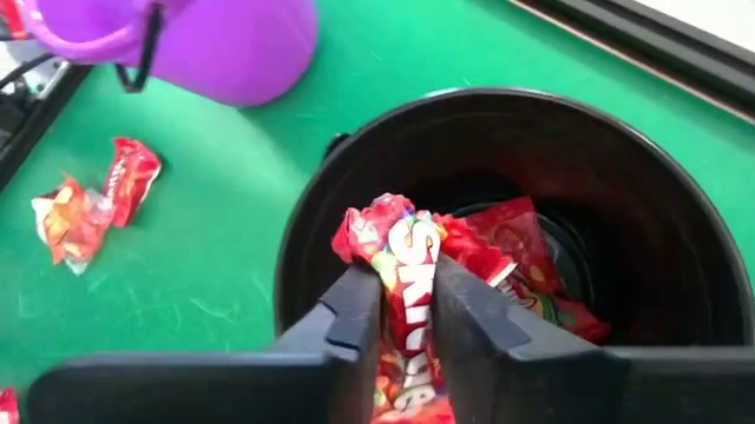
### What would the coordinates of the black cup be in the camera's reference frame (x right, y down, z forward), in mm?
(46, -28, 169)

### Relative to the point where the closed fingertips meet, find the position of the red candy packet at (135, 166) along the camera axes x right, y down, z forward. Give the answer in mm.
(-226, -57, 233)

